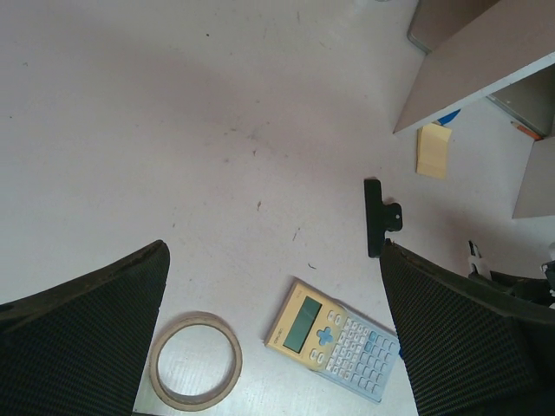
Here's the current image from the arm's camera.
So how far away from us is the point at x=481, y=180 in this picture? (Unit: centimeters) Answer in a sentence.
From the viewpoint of this photo, the point at x=481, y=180 is 51.6 cm away.
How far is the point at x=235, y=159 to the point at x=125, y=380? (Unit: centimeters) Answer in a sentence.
The segment joining the point at x=235, y=159 and the point at x=125, y=380 has a length of 30.7 cm.
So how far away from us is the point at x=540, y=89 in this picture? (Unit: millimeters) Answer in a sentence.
The estimated depth of the point at x=540, y=89 from the camera is 566 mm.
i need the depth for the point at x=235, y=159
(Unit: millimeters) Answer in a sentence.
Looking through the camera, the point at x=235, y=159 is about 394 mm away.
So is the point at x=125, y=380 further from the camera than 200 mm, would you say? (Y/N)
N
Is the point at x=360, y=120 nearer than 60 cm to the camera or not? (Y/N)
Y
